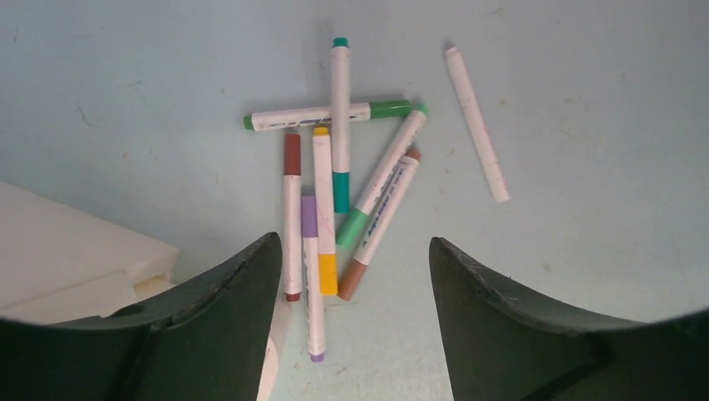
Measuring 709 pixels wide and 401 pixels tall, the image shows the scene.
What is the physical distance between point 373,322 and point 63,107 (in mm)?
278

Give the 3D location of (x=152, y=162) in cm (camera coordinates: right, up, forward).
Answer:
(-15.0, 2.9, 26.3)

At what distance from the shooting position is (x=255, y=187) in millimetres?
268

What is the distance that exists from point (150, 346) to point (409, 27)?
0.919 ft

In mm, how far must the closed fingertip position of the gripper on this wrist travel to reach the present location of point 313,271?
122

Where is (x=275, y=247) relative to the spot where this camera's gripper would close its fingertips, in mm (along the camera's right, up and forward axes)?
(-30, 0, -11)

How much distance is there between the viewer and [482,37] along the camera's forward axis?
28.0cm

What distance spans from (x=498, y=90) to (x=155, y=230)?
11.13 inches

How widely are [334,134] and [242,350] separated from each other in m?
0.183

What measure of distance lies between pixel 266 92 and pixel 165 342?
236mm

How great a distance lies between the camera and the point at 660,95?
0.290 m

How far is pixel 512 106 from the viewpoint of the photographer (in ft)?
0.925

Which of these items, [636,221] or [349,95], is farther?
[636,221]

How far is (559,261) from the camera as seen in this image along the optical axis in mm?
285

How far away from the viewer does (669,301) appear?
0.956 ft

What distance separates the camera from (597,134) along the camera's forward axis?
28.7 centimetres

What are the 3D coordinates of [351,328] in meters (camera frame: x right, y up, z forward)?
(-0.004, -0.097, 0.274)

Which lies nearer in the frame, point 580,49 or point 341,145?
point 341,145

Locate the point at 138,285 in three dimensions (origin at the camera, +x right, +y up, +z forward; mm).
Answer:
(-132, -50, 215)

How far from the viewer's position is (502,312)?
7.4cm

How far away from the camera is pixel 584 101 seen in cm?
28.6

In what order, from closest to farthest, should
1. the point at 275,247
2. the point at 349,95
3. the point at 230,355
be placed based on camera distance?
the point at 230,355
the point at 275,247
the point at 349,95

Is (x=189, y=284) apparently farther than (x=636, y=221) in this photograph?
No

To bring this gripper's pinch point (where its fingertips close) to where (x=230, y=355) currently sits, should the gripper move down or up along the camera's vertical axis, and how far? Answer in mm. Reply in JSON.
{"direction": "down", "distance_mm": 21}

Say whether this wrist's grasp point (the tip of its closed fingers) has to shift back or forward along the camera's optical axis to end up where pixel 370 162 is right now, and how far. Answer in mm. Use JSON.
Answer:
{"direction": "forward", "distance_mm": 125}

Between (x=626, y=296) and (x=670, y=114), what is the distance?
0.505ft

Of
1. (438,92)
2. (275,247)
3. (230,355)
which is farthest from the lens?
(438,92)
